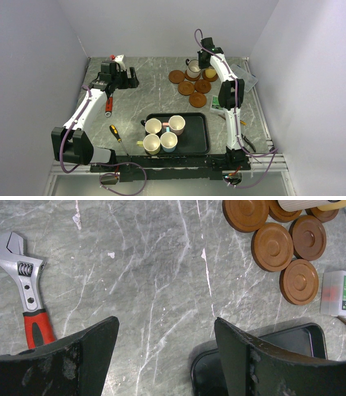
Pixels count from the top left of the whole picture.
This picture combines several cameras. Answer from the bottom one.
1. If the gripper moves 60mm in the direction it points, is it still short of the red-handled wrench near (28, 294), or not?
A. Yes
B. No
A
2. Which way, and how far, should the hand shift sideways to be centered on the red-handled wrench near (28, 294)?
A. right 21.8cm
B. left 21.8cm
B
